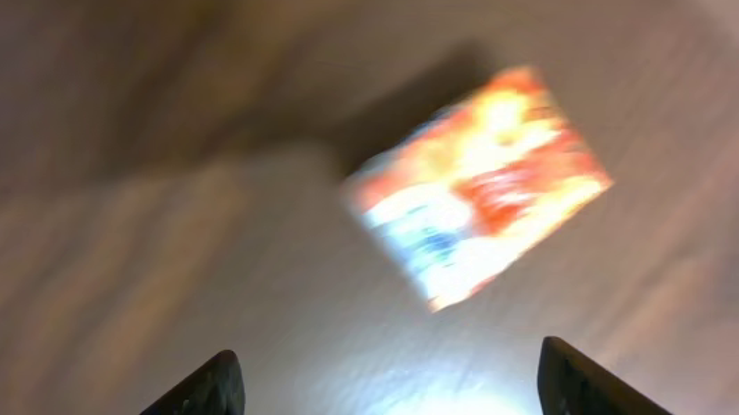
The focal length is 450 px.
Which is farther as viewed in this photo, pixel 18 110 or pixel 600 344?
pixel 600 344

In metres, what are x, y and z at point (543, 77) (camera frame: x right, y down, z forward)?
(0.073, -0.055, 0.188)

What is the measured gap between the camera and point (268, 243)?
17.2 centimetres

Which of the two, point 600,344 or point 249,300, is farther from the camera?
point 600,344

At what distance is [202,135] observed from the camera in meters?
0.166

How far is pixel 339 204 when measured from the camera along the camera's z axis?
6.93 inches

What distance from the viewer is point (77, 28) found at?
0.156 metres

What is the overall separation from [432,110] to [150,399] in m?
0.154

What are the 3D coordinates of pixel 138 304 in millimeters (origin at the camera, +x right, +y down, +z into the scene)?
(-84, 36, 165)

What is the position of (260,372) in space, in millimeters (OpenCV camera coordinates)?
(-42, 64, 174)

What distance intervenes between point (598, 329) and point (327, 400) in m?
0.124

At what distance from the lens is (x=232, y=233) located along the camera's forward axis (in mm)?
169

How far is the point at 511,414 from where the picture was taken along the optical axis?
19.4cm

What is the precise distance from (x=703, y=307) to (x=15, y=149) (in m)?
0.293

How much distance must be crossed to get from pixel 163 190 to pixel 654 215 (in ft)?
0.684

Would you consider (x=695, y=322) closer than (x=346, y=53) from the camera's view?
No

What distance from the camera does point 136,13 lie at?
16.0cm

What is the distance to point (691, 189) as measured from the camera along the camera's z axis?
20.4 cm

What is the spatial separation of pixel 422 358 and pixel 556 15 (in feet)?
0.505

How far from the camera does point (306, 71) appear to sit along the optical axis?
0.171 metres

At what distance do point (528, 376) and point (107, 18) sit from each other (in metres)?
0.216
